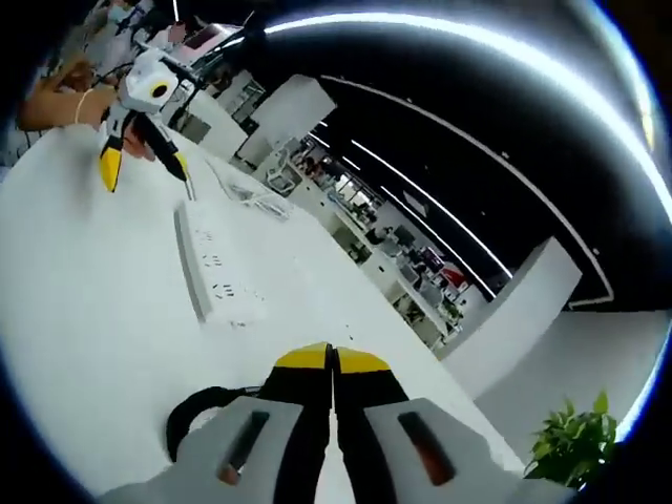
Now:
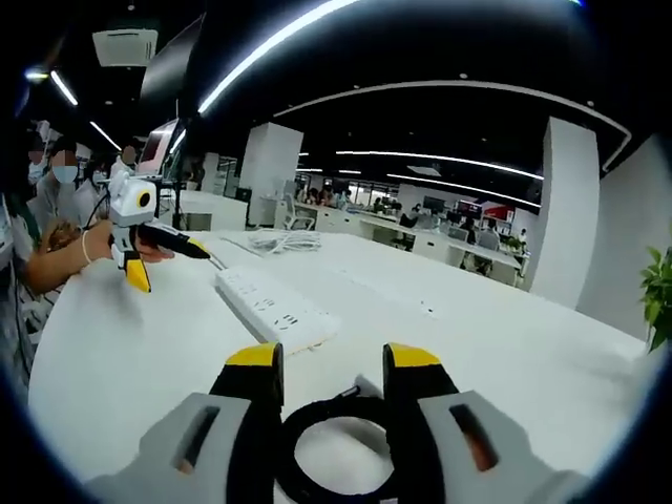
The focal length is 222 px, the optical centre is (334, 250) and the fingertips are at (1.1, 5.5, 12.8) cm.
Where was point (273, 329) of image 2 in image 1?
[209, 292]
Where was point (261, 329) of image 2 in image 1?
[198, 287]
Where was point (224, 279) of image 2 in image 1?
[187, 211]
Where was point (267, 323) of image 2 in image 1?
[206, 284]
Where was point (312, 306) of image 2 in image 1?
[252, 283]
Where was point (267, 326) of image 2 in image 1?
[205, 286]
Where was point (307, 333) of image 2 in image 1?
[238, 310]
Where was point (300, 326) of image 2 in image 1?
[235, 301]
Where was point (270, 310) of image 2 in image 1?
[214, 270]
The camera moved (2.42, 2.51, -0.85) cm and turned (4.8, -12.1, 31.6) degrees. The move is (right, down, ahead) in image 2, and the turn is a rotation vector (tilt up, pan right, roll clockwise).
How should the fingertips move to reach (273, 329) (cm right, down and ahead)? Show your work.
Same point in image 1: (209, 292)
Lens distortion: too large to triangulate
Depth: about 22.3 cm
Right of the camera: about -6.6 cm
Down from the camera: about 8.5 cm
From the fingertips = (right, down, depth) - fingertips = (-6.6, 8.5, 22.3) - (1.1, 5.5, 12.8) = (-7.7, 3.0, 9.5) cm
If I closed now, would that point be between the fingertips? no
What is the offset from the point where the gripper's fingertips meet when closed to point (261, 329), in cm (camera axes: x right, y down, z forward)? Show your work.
Same point in image 1: (198, 287)
Lens distortion: too large to triangulate
Depth: about 23.4 cm
Right of the camera: about -8.3 cm
Down from the camera: about 9.1 cm
From the fingertips = (right, down, depth) - fingertips = (-8.3, 9.1, 23.4) - (1.1, 5.5, 12.8) = (-9.4, 3.6, 10.6) cm
If I closed now, would that point be between the fingertips? no
